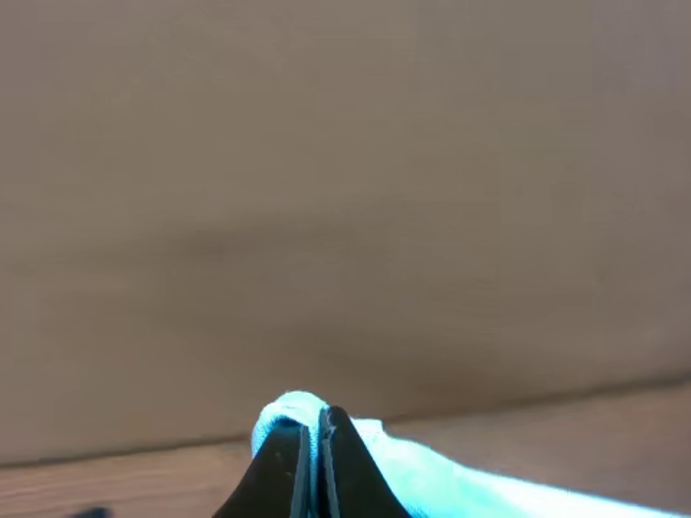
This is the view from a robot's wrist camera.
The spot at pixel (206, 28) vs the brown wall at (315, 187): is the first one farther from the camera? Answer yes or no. no
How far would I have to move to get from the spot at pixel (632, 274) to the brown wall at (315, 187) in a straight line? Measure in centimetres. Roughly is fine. 26 cm
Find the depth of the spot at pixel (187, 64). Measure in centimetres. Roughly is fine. 19 cm
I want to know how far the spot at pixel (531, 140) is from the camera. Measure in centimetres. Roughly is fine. 25 cm
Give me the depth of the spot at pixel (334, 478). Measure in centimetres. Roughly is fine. 6 cm
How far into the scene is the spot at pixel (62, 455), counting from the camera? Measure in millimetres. 486 mm
